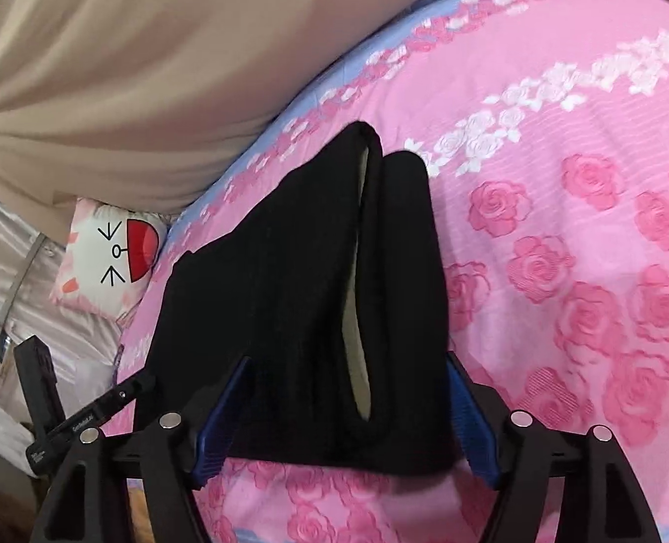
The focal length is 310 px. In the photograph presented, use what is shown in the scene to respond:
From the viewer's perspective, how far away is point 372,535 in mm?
96

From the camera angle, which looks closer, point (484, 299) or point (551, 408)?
point (551, 408)

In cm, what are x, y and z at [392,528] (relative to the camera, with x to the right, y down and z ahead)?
(2.4, 10.8, 9.3)

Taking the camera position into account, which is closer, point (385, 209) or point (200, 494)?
point (385, 209)

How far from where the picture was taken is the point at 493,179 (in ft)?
0.48

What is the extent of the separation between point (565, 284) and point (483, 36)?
308 mm

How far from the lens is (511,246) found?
12.4 centimetres

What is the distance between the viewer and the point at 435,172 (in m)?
0.18

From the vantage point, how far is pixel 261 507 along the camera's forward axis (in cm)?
14.1

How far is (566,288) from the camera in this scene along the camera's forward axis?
0.10 metres

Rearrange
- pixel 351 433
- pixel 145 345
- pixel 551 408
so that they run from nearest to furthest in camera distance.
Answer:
pixel 551 408 < pixel 351 433 < pixel 145 345

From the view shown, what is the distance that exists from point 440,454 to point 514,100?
0.710 ft

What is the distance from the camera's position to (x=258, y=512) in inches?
5.49

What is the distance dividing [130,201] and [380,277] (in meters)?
0.89

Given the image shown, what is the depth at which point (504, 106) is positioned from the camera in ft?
0.54

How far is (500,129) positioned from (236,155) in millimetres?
604

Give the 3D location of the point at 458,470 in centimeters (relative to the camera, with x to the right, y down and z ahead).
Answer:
(4.7, 7.7, 9.2)
